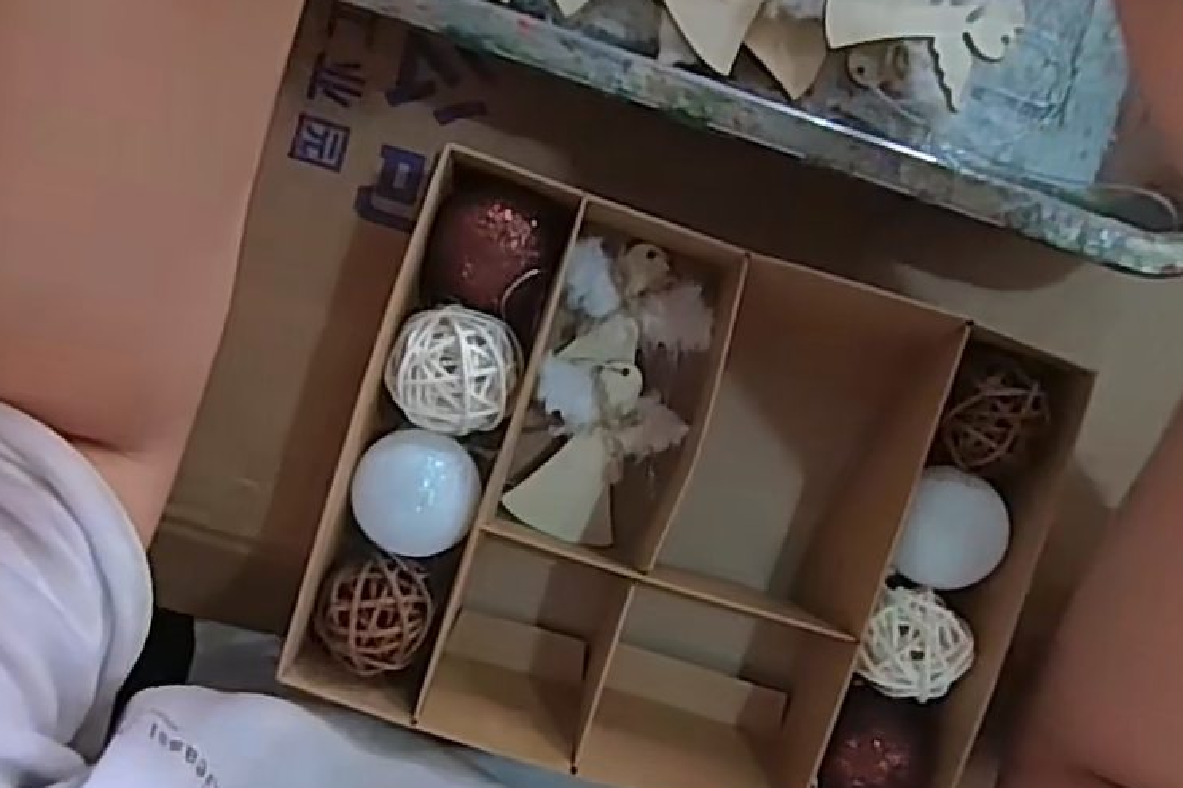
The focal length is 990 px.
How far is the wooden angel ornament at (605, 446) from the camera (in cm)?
32.0
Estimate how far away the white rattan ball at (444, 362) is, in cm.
30.5
